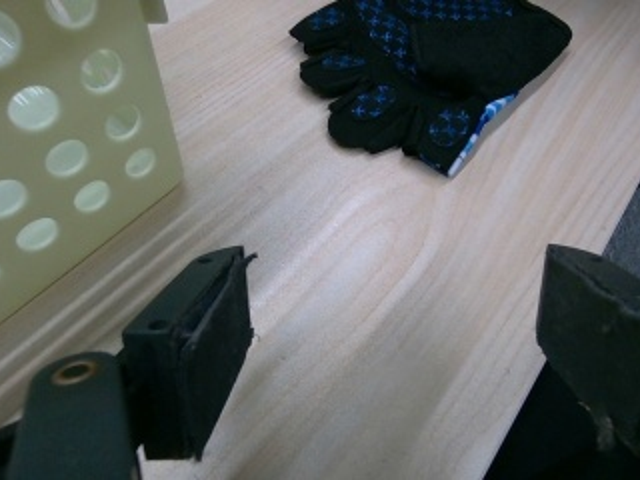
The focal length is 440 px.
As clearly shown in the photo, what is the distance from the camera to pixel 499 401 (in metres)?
0.118

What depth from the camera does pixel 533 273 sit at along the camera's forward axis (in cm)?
13.8

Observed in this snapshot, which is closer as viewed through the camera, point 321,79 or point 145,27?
point 145,27

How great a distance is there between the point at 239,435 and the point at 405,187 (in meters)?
0.094

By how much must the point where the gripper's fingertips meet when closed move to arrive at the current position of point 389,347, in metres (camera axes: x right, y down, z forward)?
(0.000, 0.023, 0.011)

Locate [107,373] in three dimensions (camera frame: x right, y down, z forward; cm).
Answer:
(-3.0, 1.9, 6.4)

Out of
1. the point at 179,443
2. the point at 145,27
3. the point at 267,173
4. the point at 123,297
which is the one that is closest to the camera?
the point at 179,443

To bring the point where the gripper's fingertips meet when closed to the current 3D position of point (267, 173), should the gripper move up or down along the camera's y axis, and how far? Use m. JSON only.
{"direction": "up", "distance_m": 0.031}

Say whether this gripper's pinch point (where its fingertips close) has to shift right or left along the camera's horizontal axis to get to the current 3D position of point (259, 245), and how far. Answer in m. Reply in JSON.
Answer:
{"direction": "left", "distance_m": 0.039}

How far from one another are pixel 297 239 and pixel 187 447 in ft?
0.258

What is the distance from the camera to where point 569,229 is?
148mm

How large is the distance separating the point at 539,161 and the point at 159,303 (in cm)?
14.9

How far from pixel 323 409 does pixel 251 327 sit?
0.029 meters

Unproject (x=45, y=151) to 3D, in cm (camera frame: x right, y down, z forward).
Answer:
(-5.7, -1.8, 9.5)

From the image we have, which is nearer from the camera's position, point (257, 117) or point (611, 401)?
point (611, 401)

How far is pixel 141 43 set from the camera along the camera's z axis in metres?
0.098

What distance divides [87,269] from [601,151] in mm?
192

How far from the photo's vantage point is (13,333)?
0.120m

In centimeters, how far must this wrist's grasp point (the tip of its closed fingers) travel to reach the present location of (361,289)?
2.3

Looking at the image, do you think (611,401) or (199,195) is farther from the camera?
(199,195)

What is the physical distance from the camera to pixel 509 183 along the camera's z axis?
0.514ft

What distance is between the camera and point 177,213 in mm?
141

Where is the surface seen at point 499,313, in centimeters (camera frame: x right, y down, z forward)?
(5.6, 2.3, 13.1)

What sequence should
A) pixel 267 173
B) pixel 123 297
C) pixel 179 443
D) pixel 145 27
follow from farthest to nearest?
1. pixel 267 173
2. pixel 123 297
3. pixel 145 27
4. pixel 179 443

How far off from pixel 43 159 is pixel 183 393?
0.062 m

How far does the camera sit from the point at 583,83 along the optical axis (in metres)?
0.190

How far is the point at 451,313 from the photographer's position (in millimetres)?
130
